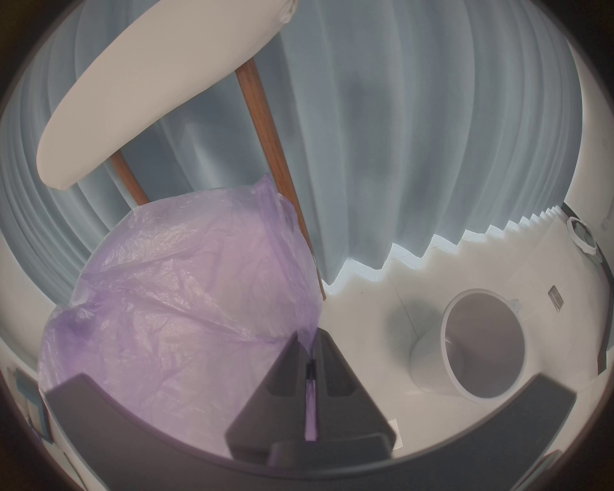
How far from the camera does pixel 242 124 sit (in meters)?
0.258

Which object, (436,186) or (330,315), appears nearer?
(436,186)

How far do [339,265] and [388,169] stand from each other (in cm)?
34.7

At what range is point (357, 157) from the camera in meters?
0.349

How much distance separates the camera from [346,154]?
357mm

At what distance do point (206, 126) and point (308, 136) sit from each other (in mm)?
191

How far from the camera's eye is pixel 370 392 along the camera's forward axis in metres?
0.337

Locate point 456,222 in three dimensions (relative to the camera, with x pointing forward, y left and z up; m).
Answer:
(0.513, -0.598, 0.095)

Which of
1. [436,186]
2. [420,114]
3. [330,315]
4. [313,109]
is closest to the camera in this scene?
[313,109]

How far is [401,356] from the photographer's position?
0.383 m

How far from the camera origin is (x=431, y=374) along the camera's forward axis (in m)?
0.225

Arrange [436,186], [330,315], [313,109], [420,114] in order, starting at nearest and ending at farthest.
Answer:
[313,109]
[420,114]
[436,186]
[330,315]

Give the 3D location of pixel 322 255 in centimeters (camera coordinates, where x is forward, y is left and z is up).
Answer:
(46.7, -4.5, -2.7)

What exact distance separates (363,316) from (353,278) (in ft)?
0.503

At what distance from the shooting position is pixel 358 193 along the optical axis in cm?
41.6

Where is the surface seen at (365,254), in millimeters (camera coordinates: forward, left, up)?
(548, -201, -27)

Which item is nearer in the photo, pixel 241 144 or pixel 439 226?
pixel 241 144

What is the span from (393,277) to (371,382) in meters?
0.365

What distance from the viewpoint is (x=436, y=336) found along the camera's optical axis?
233 mm

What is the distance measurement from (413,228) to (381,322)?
0.342m

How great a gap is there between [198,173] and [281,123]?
0.209m

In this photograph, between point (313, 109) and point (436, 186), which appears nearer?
point (313, 109)

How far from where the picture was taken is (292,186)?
0.271 meters
